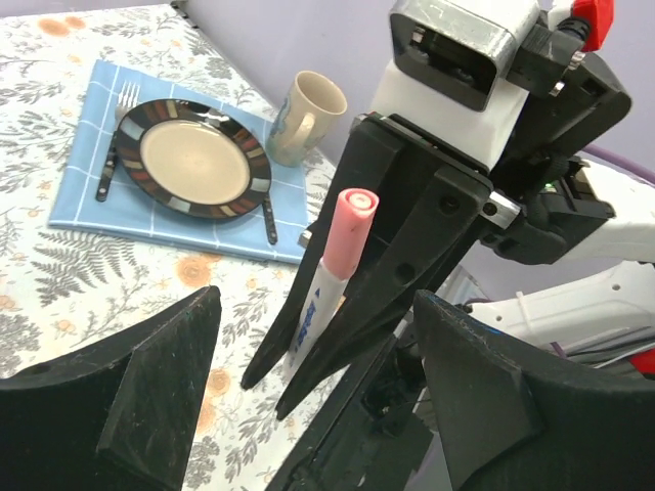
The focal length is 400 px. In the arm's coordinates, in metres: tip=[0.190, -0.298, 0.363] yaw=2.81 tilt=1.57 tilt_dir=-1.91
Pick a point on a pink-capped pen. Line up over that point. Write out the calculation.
Pink-capped pen: at (355, 209)
Spot straight below the gripper: (315, 297)
Offset right in the picture: about -0.011 m (as if seen from straight overhead; perspective puts the point's pixel right of the landing spot)
Offset up in the picture: about 0.002 m
Picture right, in the arm's axes = (cos(yaw), sin(yaw)) = (cos(2.81), sin(2.81)) = (-0.946, 0.326)
Picture up, in the arm's axes = (-sin(yaw), cos(yaw)) = (-0.326, -0.946)
Move = offset right * picture right + offset up * picture up = -0.011 * (-0.946, 0.326) + 0.002 * (-0.326, -0.946) = (0.010, -0.005) m
Goal = tip + move = (0.190, -0.298) + (0.010, -0.005) = (0.200, -0.303) m
Distance to move = sqrt(0.010^2 + (-0.005)^2) = 0.011 m
Lined up already (within 0.02 m)? 0.011 < 0.02, so yes
